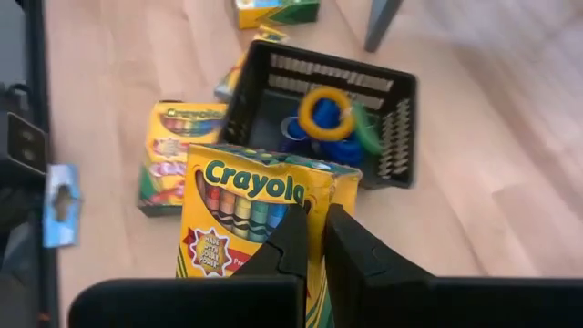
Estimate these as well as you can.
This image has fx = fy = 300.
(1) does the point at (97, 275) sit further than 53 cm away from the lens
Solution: nope
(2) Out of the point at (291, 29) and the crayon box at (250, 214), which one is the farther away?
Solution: the point at (291, 29)
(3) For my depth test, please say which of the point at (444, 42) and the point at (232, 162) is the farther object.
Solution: the point at (444, 42)
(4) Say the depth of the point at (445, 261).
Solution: 25.7 cm
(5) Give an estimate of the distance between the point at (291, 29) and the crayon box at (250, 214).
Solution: 30.1 cm
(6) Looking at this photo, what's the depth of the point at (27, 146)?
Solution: 23.3 cm
